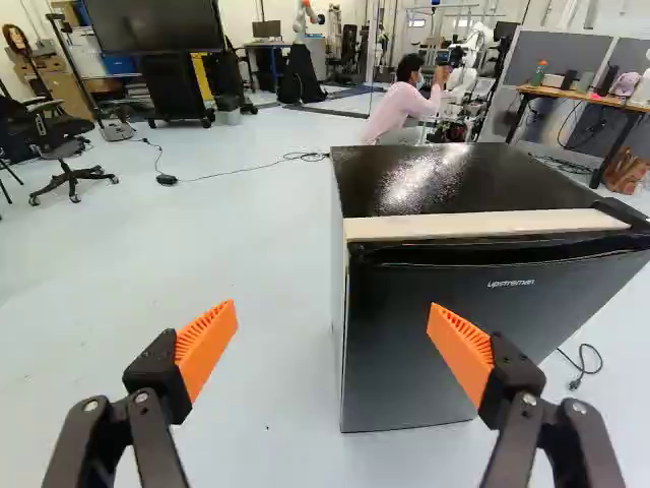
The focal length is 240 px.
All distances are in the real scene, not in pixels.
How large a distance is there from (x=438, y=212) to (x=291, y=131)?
3.749 metres

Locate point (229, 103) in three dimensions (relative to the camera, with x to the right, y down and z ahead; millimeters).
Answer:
(-1635, -2341, 3701)

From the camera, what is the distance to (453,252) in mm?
320

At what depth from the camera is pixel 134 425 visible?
90mm

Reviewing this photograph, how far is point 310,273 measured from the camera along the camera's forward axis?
1361 millimetres

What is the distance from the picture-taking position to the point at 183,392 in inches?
4.55

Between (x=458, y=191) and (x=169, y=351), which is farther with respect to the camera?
(x=458, y=191)

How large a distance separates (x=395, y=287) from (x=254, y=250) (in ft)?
4.311

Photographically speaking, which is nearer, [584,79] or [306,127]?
[584,79]

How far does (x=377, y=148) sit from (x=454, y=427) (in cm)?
92.5

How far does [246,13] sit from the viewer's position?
15.950 ft

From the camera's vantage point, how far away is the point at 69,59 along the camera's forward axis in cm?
236.2

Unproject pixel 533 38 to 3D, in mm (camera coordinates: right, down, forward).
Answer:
(1928, -2105, 2243)

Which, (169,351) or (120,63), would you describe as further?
(120,63)

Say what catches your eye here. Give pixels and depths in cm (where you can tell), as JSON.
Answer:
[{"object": "floor", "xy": [254, 407], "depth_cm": 85.0}, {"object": "pale strip", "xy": [467, 225], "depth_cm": 34.5}, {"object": "dark cap", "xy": [621, 211]}]

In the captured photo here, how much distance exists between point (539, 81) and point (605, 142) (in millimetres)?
884

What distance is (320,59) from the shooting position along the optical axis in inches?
230.28

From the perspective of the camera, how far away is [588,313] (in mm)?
429
